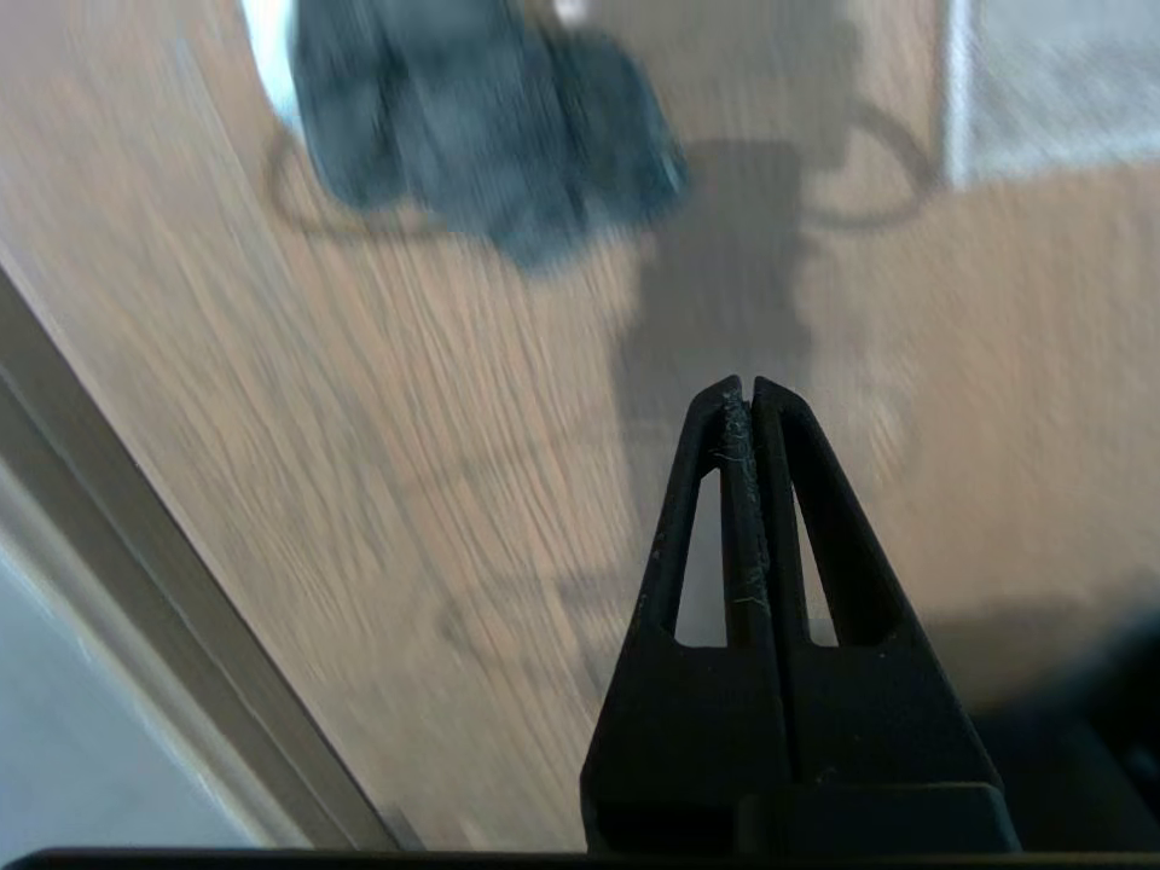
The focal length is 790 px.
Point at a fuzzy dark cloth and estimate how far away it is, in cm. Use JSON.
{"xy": [482, 116], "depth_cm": 24.1}
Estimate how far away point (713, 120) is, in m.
0.317
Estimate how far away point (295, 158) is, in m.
0.316
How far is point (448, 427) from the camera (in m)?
0.397
